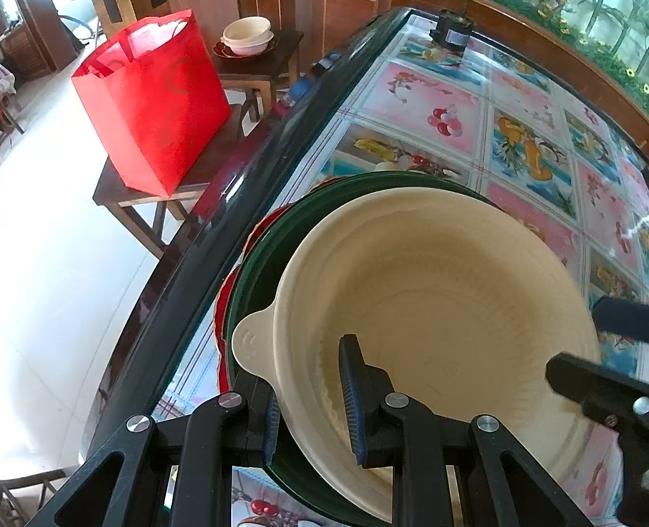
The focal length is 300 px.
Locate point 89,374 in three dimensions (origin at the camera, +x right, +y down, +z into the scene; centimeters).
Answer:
(-81.1, 38.0, 76.4)

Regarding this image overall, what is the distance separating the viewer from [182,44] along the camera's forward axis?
33.7cm

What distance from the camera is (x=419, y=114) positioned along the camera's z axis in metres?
0.28

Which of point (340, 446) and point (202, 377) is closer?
point (340, 446)

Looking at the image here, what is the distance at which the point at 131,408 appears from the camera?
0.517 feet

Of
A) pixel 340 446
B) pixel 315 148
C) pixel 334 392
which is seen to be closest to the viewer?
pixel 340 446

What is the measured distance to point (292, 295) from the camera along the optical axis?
0.311 feet

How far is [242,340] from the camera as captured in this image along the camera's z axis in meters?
0.09

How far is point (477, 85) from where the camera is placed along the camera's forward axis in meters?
0.33

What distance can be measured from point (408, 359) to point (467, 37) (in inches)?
19.51

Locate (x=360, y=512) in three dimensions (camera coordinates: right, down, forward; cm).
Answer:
(1.5, 9.6, 8.8)

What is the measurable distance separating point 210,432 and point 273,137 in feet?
0.81

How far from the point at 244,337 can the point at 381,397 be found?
0.147ft

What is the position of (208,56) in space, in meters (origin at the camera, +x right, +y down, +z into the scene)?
(-0.210, -0.388, 0.437)

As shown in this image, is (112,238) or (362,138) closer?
(362,138)

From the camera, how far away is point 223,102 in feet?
1.81

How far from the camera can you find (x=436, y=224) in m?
0.13

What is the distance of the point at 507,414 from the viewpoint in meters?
0.11

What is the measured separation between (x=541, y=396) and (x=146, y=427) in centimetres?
15.7

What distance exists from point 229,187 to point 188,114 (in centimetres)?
33.9

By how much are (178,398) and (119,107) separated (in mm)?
404

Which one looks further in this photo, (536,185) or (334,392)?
(536,185)

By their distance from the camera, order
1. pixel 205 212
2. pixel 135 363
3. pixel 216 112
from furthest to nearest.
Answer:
pixel 216 112, pixel 205 212, pixel 135 363
